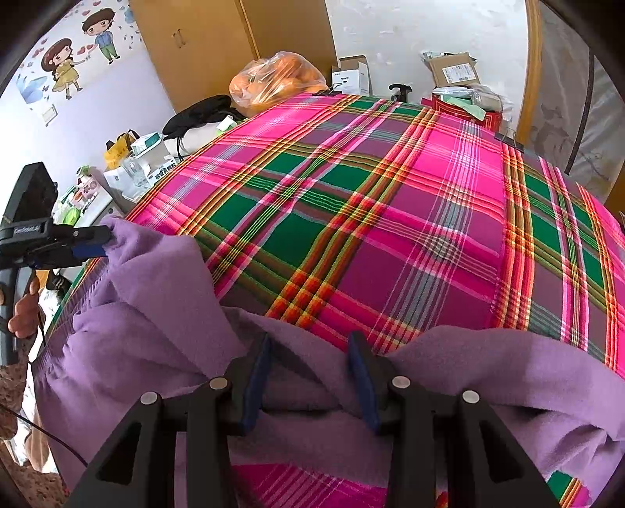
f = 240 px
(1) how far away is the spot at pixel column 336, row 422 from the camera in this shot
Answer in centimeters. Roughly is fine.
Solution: Approximately 9 cm
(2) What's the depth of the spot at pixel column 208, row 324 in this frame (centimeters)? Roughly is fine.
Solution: Approximately 12 cm
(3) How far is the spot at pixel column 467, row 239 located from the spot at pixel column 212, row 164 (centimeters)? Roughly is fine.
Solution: Approximately 28 cm
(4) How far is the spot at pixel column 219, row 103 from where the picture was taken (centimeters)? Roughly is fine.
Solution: Approximately 57 cm
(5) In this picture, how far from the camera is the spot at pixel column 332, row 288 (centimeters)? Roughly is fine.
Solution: Approximately 14 cm
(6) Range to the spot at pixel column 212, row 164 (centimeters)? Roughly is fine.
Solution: Approximately 26 cm
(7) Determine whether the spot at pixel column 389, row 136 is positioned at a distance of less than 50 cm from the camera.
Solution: Yes
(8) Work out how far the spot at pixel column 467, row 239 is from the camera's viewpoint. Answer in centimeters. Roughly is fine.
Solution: Approximately 14 cm
